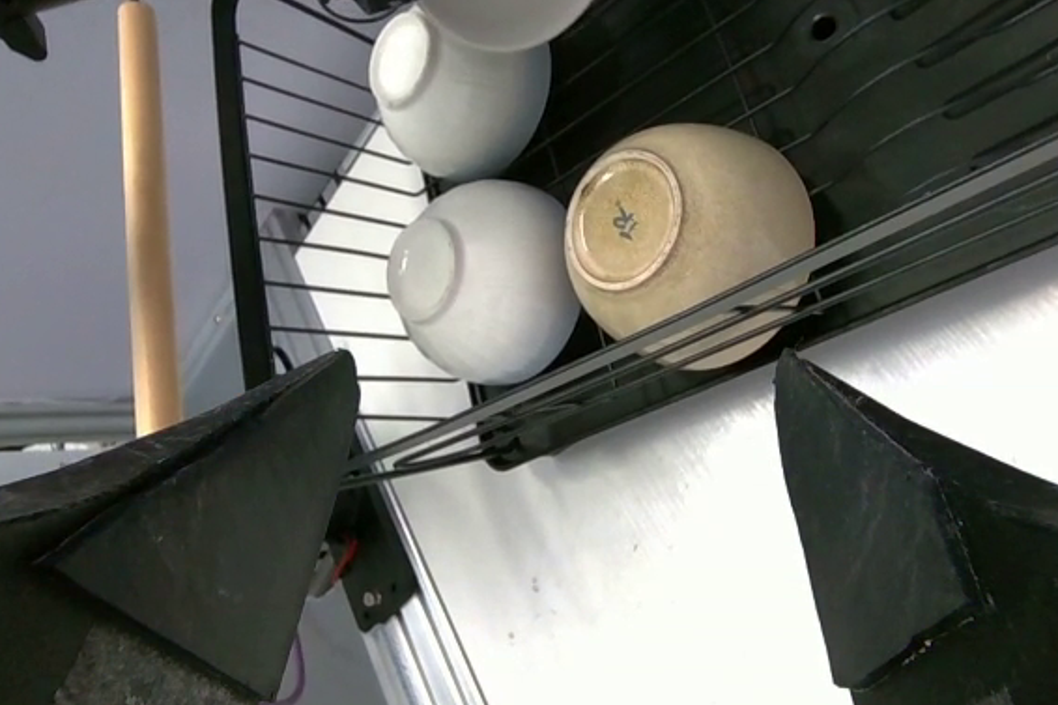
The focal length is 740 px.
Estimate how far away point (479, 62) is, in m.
0.407
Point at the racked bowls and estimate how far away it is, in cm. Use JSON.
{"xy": [686, 236], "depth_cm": 29.1}
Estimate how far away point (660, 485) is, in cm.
42.1
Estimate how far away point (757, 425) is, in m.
0.389
